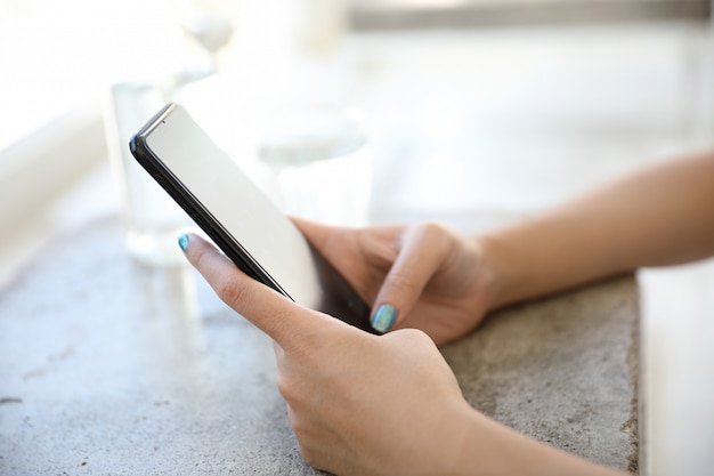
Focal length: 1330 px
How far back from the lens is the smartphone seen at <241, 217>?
22.8 inches or so.

